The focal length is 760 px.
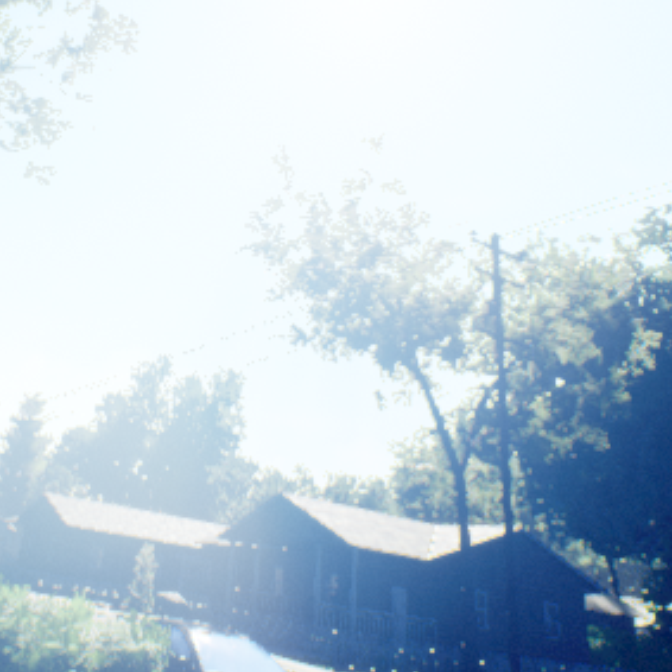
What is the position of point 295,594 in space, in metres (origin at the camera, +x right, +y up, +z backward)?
(-3.00, -14.22, -46.86)

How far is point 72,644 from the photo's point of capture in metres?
6.40

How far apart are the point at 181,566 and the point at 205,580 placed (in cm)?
225

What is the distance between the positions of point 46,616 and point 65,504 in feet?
184

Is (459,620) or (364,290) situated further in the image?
(459,620)

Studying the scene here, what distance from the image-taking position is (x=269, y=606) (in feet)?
147

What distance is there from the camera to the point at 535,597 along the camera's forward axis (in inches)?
1704

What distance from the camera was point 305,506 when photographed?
39218 millimetres

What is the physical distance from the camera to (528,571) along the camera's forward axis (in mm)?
43369

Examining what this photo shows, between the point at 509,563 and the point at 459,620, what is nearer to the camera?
the point at 509,563

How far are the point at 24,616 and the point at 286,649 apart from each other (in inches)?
1226

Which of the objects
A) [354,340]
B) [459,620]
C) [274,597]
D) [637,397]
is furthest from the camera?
[637,397]

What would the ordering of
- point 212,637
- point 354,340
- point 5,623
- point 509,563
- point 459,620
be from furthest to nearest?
1. point 459,620
2. point 354,340
3. point 509,563
4. point 212,637
5. point 5,623

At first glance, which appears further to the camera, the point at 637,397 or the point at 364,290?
the point at 637,397

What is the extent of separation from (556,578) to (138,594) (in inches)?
856

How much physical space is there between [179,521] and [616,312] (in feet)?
124

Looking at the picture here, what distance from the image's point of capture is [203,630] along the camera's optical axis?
12.7 metres

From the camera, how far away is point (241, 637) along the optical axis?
13.0 m

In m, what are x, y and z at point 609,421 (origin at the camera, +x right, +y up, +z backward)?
(17.10, -4.90, -57.12)

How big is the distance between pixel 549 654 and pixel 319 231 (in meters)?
24.4

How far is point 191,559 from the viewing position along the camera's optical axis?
5856 centimetres

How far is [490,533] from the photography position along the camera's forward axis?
139 feet

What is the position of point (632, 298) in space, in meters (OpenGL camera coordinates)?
(19.15, 3.27, -57.07)
